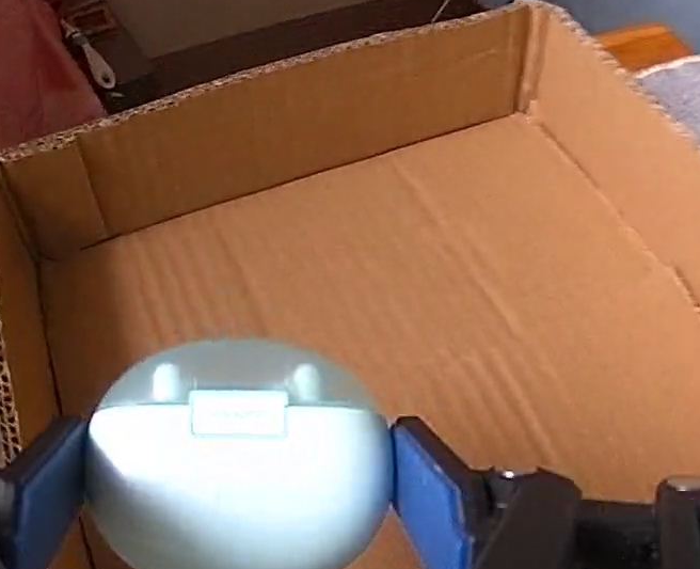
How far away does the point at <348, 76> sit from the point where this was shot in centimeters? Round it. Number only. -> 33
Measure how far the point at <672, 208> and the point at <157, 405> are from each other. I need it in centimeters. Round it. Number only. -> 23
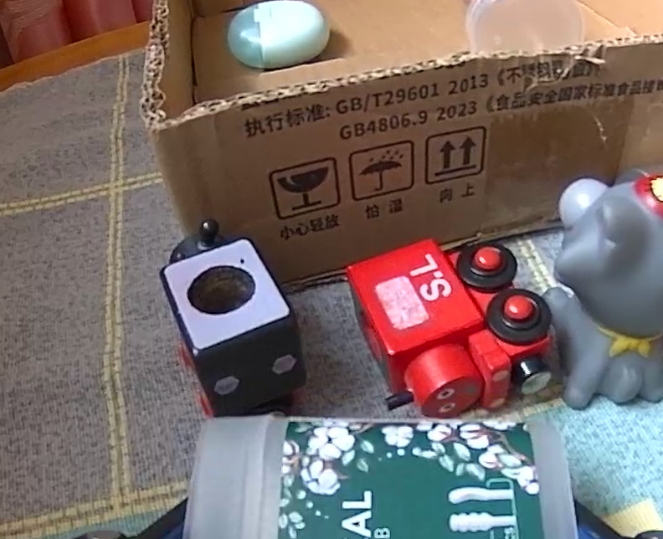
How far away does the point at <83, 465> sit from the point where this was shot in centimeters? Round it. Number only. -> 18
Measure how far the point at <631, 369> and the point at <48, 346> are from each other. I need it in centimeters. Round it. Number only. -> 20
